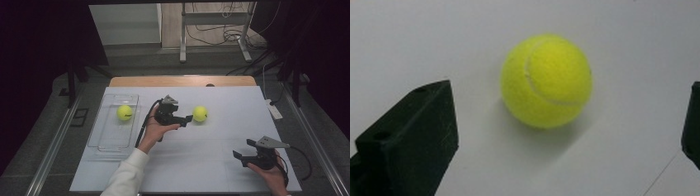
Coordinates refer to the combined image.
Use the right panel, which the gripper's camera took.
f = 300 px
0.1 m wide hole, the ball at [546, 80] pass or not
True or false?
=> true
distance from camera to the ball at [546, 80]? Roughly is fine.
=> 19 cm
